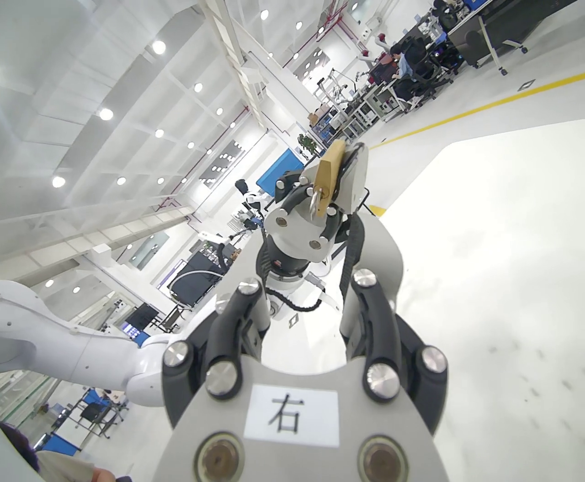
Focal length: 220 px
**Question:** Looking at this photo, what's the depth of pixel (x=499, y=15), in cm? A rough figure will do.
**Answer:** 178

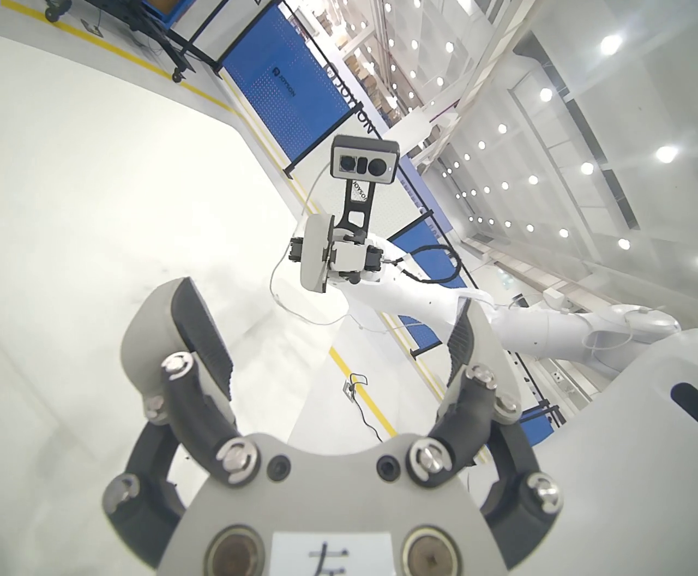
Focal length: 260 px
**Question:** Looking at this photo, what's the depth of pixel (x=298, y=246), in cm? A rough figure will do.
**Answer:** 24

